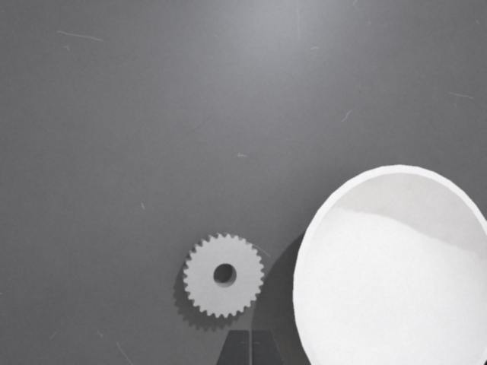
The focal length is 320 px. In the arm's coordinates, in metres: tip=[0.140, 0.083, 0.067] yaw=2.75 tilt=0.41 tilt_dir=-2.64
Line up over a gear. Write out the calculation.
Gear: pixel (230, 290)
Going straight down, the gripper lands at: (231, 310)
Error right in the picture ≈ 0.000 m
Error up in the picture ≈ 0.009 m
Picture right, in the arm's axes = (cos(yaw), sin(yaw)) = (cos(2.75), sin(2.75)) = (-0.924, 0.382)
Picture up, in the arm's axes = (-sin(yaw), cos(yaw)) = (-0.382, -0.924)
Move = error right × picture right + error up × picture up = 0.000 × (-0.924, 0.382) + 0.009 × (-0.382, -0.924) = (-0.003, -0.008) m
New position = tip + move = (0.140, 0.083) + (-0.003, -0.008) = (0.137, 0.075) m
Distance to move = √((-0.003)² + (-0.008)²) = 0.009 m
Lined up to begin with (within 0.02 m)? 0.009 < 0.02, so yes
